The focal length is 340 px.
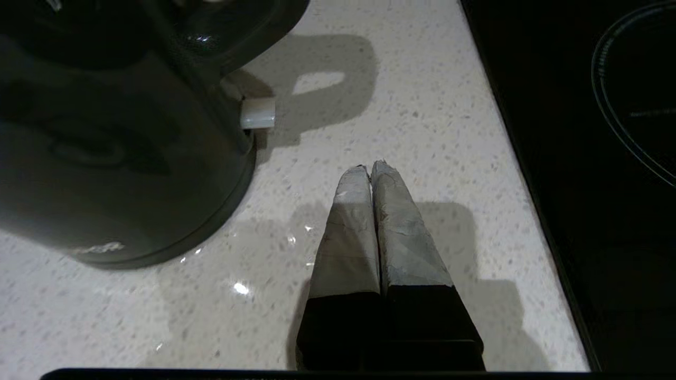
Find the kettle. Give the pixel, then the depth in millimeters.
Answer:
(106, 132), 119 millimeters

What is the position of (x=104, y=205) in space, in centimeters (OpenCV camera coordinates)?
(-9.7, 0.4, 14.1)

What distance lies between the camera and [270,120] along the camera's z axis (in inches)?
7.03

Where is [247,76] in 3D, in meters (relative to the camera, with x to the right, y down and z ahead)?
(-0.066, -0.087, 0.251)

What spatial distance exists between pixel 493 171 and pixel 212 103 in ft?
0.531

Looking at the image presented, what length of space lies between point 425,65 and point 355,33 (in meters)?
0.061

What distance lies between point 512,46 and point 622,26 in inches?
3.35

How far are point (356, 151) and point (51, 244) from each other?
0.164 m

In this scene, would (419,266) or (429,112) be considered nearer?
(419,266)

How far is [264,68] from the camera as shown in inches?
9.99

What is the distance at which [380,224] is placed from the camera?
0.098 meters

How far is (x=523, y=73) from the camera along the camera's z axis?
0.236 metres

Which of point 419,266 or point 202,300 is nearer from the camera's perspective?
point 419,266

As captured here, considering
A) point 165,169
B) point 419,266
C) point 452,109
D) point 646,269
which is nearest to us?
point 419,266

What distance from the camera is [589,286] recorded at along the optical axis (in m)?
0.174

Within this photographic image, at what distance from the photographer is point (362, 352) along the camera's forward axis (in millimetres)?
66

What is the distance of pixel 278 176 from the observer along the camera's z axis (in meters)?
0.213

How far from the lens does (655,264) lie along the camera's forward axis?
178 mm
